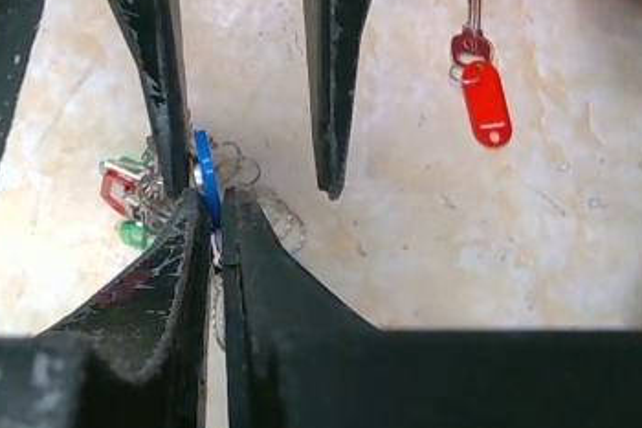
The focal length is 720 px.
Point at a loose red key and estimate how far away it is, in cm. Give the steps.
Position in the image: (485, 101)
Edge pixels: (450, 75), (494, 65)
Span in the image = sqrt((494 - 450)^2 + (75 - 65)^2) = 45 px
Actual span ≈ 2.6 cm
Distance = focal length * actual span / span in the image = 720 * 2.6 / 45 = 41.6 cm
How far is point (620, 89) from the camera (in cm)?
40.3
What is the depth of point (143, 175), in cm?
36.6
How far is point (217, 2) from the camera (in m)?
0.40
